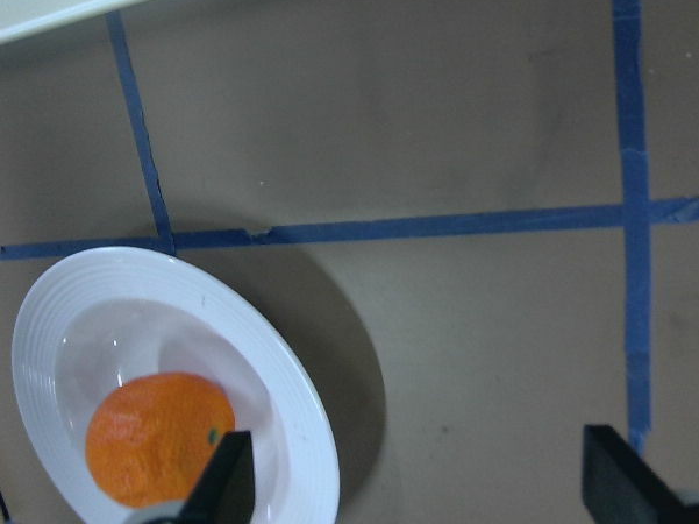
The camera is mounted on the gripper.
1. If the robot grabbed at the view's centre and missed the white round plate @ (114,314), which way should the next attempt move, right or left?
left
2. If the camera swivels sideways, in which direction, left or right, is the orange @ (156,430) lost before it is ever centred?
right
